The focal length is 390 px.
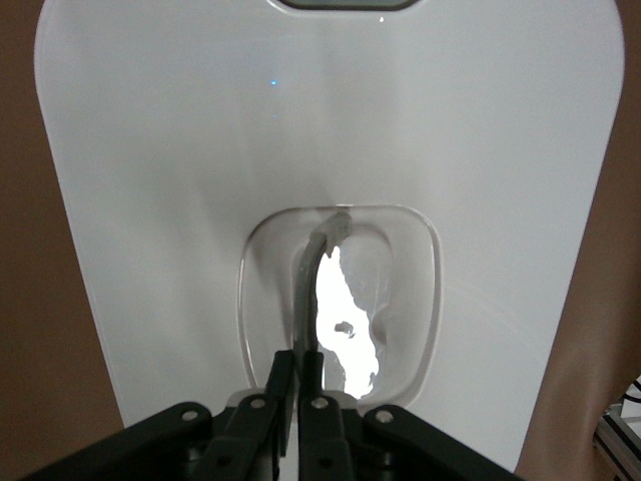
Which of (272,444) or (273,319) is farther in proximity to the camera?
(273,319)

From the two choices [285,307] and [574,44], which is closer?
[285,307]

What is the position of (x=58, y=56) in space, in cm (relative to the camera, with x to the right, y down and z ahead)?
(-14.1, -10.0, 20.5)

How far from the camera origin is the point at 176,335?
0.923 feet

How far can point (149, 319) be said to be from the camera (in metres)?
0.276

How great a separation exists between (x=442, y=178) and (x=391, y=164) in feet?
0.137

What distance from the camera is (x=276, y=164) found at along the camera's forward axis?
251 mm

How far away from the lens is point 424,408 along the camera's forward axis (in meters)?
0.237

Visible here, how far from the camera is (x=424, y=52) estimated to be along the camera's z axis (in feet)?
0.775

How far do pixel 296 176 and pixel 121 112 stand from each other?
0.109 metres

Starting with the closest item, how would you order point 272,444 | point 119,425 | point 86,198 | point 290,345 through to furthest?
point 272,444 → point 290,345 → point 86,198 → point 119,425

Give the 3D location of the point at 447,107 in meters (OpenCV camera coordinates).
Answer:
(0.082, -0.091, 0.256)

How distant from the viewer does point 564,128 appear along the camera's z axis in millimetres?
278

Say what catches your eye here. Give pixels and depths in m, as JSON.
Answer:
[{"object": "lid", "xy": [179, 179], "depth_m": 0.243}]

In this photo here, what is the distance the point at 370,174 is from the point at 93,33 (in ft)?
0.578

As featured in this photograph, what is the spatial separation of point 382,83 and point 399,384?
0.181m

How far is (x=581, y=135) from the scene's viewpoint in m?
0.283

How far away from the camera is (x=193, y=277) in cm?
26.5
